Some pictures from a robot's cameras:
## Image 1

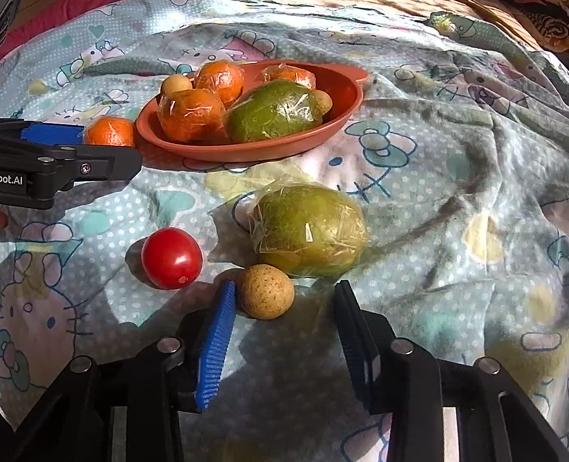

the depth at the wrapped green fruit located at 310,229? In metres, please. I'd say 0.116 m.
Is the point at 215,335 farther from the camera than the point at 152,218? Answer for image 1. no
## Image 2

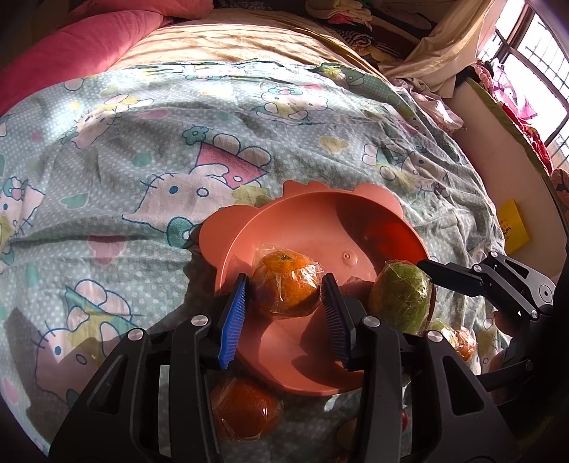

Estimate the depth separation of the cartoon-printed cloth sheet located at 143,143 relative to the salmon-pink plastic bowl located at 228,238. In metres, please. 0.021 m farther.
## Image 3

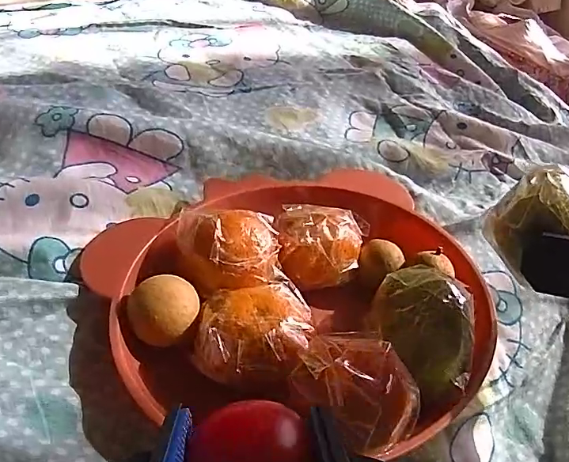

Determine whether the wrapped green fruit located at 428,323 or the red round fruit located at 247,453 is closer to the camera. The red round fruit is nearer the lens.
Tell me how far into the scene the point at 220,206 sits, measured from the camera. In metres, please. Its depth is about 0.219 m.
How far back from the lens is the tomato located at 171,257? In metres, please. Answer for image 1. It's about 0.126 m away.
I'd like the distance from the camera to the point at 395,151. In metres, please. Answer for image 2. It's 0.239 m away.
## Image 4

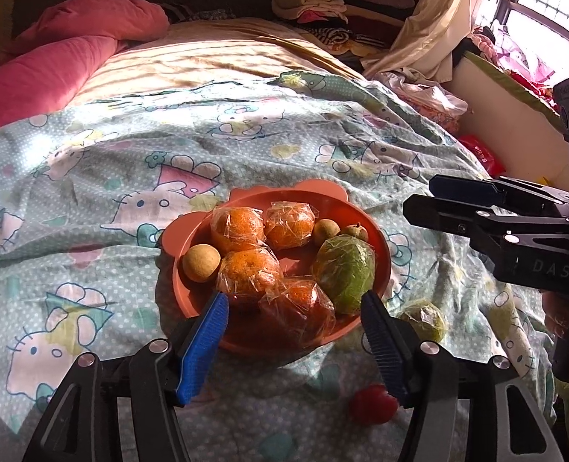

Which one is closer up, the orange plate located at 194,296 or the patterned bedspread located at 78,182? That would be the orange plate.
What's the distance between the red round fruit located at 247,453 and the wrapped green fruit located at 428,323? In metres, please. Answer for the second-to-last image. About 0.088 m.
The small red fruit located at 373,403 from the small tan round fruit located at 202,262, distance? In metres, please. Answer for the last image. Approximately 0.142 m.
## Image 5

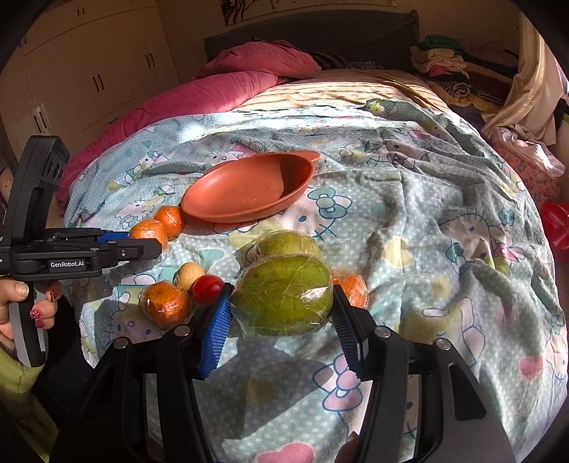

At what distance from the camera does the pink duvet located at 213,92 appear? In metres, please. Depth: 0.583 m.
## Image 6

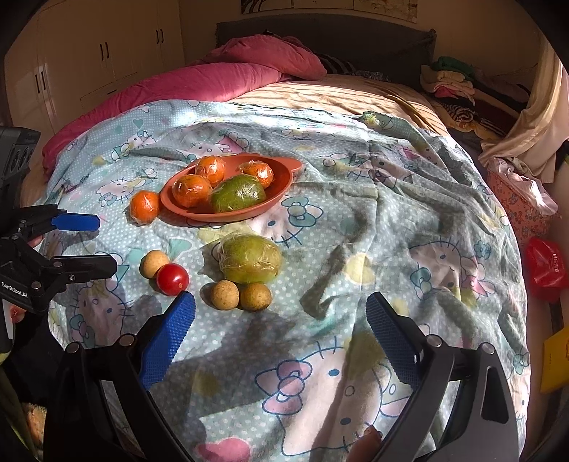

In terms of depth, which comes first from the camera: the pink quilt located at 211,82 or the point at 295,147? Pretty sure it's the point at 295,147.
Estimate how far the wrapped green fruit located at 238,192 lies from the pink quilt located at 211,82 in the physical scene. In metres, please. About 0.600 m, straight-line.
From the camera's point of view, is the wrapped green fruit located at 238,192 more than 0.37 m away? no
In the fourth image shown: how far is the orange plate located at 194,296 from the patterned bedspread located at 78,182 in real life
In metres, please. It comes to 0.183 m.
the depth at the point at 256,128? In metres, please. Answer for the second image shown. Roughly 0.206 m from the viewpoint.
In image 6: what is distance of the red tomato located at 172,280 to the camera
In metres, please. 0.161 m or so.
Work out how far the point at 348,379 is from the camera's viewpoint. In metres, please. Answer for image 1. It's about 0.102 m away.
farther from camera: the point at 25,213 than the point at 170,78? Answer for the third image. no
